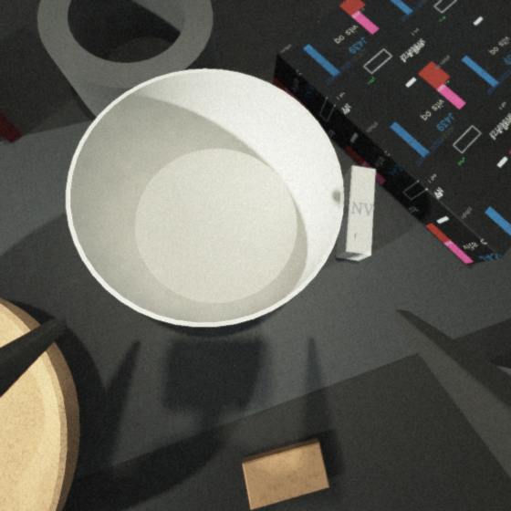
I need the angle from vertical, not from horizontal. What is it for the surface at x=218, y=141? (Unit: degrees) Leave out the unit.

21

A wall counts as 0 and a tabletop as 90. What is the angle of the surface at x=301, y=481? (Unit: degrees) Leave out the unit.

90

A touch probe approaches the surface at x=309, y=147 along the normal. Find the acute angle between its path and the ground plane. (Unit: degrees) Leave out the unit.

5

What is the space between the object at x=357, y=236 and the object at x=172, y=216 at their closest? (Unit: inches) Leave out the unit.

0.9

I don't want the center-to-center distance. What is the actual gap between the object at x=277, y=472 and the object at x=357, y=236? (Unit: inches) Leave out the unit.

4.9

